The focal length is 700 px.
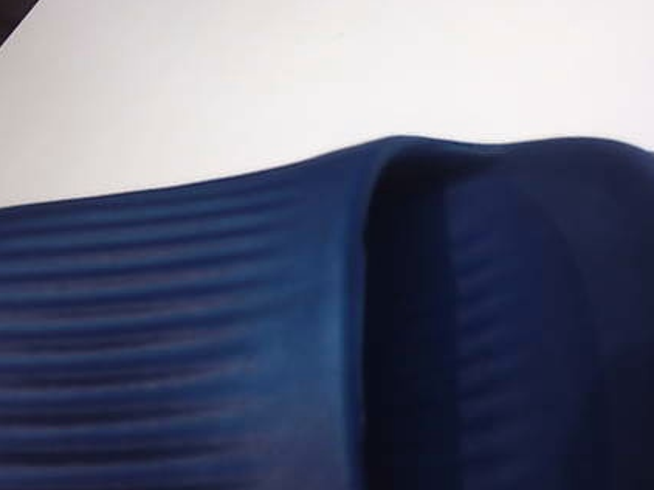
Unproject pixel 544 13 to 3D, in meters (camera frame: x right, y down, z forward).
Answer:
(0.061, -0.065, 0.197)

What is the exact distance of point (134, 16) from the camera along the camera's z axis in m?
0.404

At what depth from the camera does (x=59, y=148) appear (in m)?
0.372

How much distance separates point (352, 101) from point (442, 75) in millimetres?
33

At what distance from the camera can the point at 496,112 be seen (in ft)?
0.619

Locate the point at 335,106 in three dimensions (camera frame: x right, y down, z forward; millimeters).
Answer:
(3, -46, 233)

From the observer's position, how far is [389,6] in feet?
0.795

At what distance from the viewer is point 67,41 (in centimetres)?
45.9

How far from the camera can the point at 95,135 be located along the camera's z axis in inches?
13.84

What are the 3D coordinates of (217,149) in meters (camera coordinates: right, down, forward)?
(-0.041, -0.036, 0.268)

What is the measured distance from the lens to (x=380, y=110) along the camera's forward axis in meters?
0.217

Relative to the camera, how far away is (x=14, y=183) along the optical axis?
1.266 feet

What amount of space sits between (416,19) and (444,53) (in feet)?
0.077

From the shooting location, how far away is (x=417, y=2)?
234 mm
